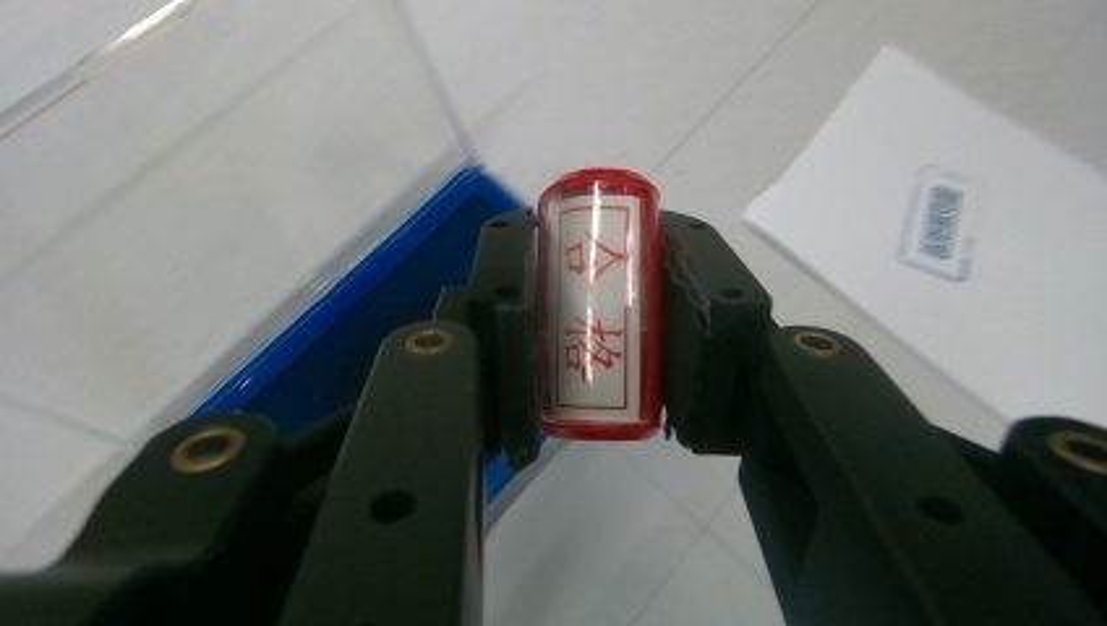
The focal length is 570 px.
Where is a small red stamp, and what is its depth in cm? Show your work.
Pixel: (596, 306)
Endpoints: (599, 170), (599, 439)
Span in the image = 439 - 170 = 269 px
Real span ≈ 4.8 cm
Depth = focal length * real span / span in the image = 570 * 4.8 / 269 = 10.2 cm
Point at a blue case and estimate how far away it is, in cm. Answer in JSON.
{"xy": [392, 285], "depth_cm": 18.4}
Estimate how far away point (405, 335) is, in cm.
8.1
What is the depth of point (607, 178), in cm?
10.1
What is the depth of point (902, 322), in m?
0.199
